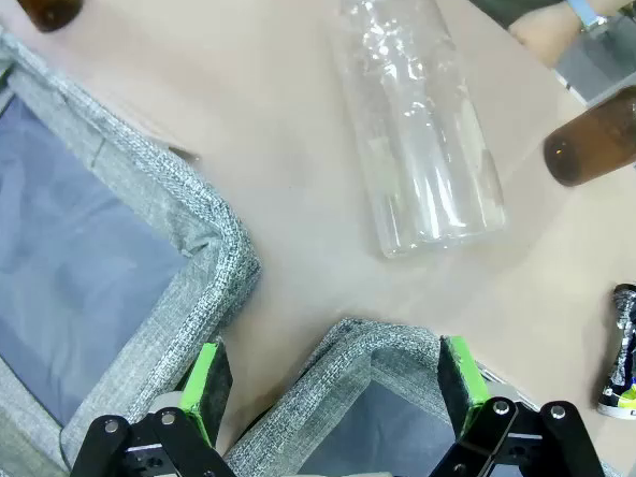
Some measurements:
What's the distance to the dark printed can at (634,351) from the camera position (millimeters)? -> approx. 252 mm
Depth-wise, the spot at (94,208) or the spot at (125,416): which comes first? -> the spot at (125,416)
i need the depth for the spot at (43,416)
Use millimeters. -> approx. 210 mm
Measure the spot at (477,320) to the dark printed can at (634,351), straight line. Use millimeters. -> approx. 167 mm
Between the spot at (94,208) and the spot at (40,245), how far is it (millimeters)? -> approx. 52 mm
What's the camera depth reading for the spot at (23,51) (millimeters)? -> approx. 170 mm
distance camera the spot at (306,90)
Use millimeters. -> approx. 280 mm
